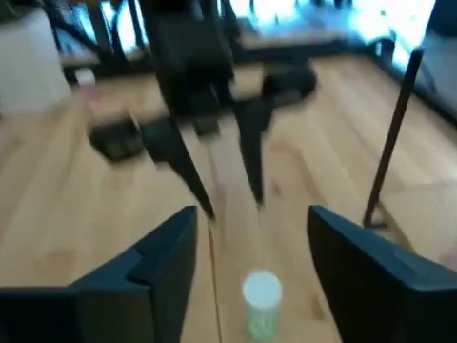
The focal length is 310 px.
Q1. Is the white cap located at x=263, y=290 on the left or right of the gripper as seen in the photo? Answer in JSON.
A1. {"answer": "right"}

Q2. Does the hand have to go higher or lower in its camera image to point at the white cap located at x=263, y=290? Answer in JSON.
A2. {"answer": "down"}

